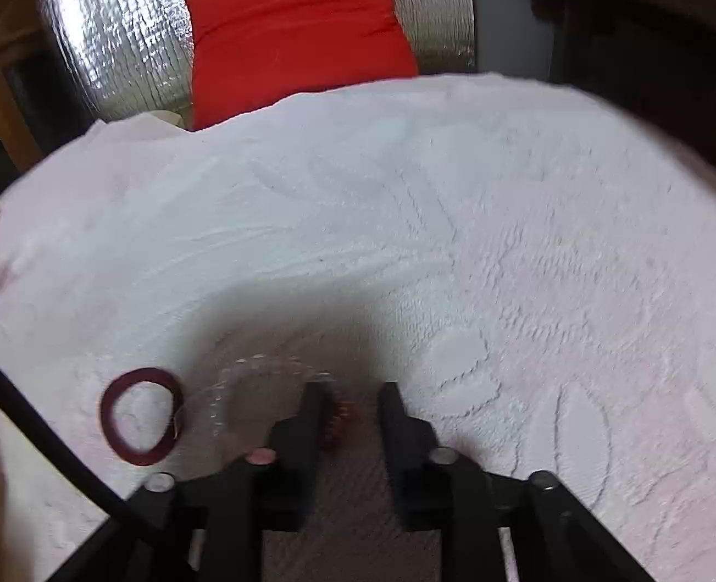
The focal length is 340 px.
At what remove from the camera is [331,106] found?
333mm

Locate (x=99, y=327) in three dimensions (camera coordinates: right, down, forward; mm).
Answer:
(-170, 23, 174)

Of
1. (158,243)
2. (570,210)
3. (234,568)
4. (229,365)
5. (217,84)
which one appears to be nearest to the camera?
(234,568)

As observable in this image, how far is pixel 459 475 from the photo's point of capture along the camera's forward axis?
0.229ft

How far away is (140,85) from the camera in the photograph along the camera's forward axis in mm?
601

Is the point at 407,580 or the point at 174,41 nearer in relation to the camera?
the point at 407,580

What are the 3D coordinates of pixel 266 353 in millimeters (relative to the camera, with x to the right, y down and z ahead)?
(-40, 27, 143)

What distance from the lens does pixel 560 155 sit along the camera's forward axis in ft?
0.713

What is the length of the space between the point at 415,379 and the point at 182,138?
424mm

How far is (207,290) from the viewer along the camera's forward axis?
0.575 ft

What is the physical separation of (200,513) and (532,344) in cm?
13.2

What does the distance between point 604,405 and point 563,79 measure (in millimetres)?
914

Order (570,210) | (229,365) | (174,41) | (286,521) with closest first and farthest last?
(286,521)
(229,365)
(570,210)
(174,41)

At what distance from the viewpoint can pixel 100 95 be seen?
57.9cm

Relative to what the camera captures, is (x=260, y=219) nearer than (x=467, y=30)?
Yes

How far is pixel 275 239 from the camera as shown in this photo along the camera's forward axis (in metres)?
0.194

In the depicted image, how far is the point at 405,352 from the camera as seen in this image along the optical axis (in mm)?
134

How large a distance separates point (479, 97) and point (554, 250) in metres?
0.248

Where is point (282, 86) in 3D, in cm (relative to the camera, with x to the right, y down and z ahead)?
(-11.9, -33.3, 46.5)

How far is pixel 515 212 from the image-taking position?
0.180m

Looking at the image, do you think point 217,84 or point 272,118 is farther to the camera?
point 217,84

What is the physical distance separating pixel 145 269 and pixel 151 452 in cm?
13.5

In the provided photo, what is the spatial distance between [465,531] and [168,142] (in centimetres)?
48.2
